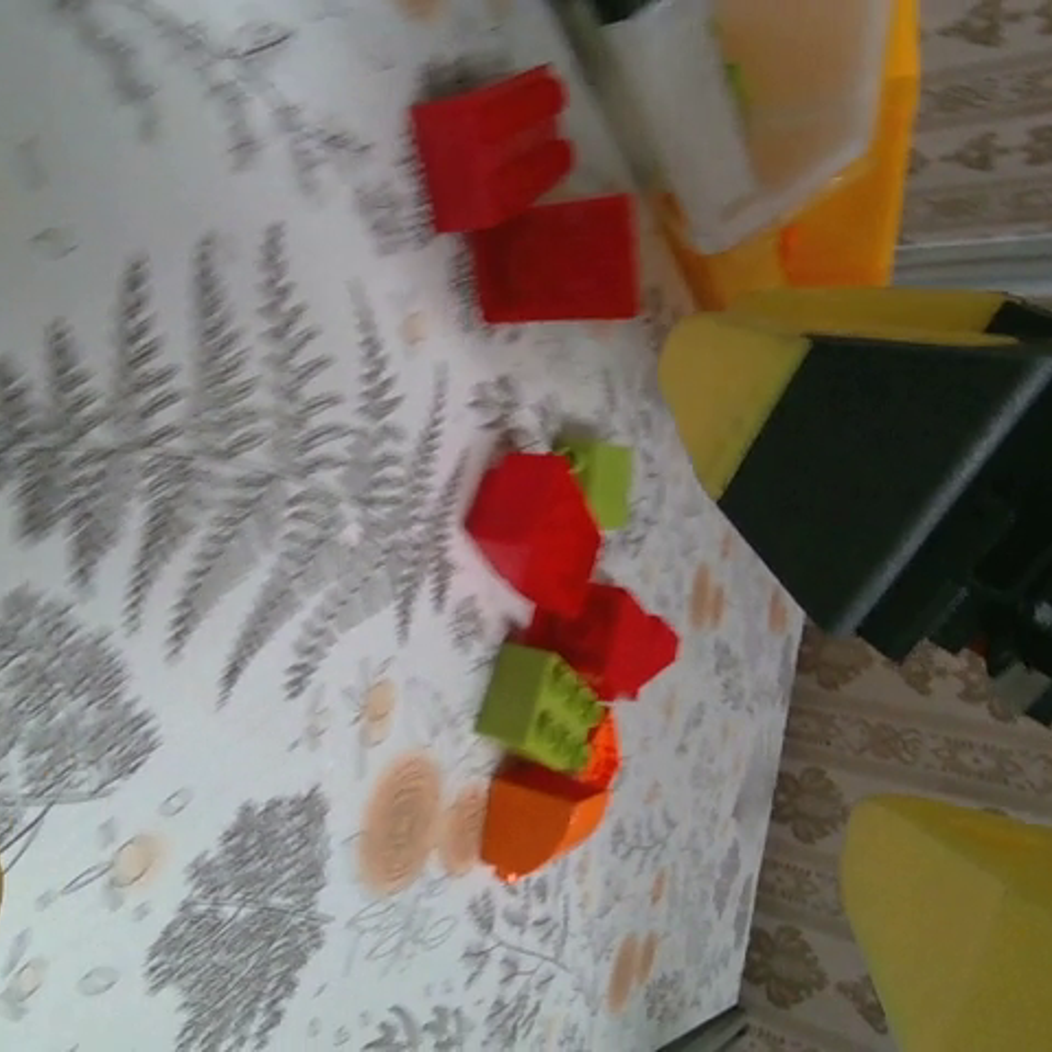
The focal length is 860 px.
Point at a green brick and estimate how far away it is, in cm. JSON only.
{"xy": [601, 465], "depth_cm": 30.2}
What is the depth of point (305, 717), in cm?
20.5
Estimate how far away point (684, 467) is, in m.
0.432
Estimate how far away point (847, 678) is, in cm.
78.7
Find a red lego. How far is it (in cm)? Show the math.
Pixel: (494, 152)
Edge pixels: (478, 90), (515, 214)
Span in pixels = √((515 - 478)² + (214 - 90)²) = 129 px
True span ≈ 3.3 cm
Depth = focal length × true span / span in pixels = 860 × 3.3 / 129 = 22.0 cm
